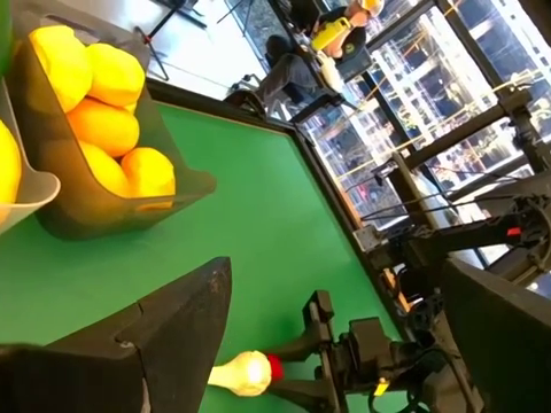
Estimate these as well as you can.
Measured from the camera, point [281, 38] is seven feet away.
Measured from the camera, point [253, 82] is ten feet away.
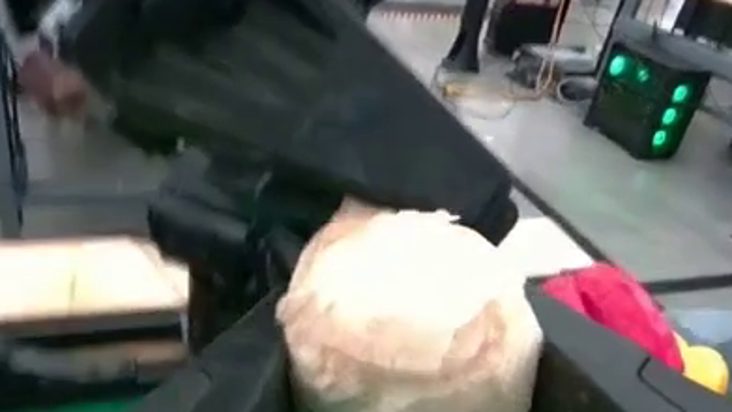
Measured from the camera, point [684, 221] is nine feet away.
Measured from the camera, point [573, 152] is eleven feet away.
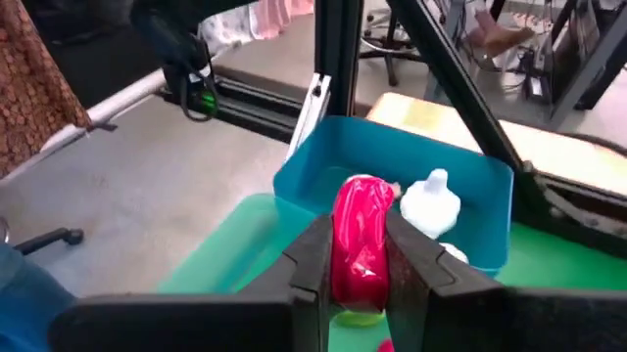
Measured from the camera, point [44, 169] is five feet away.
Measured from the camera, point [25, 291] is two feet away.
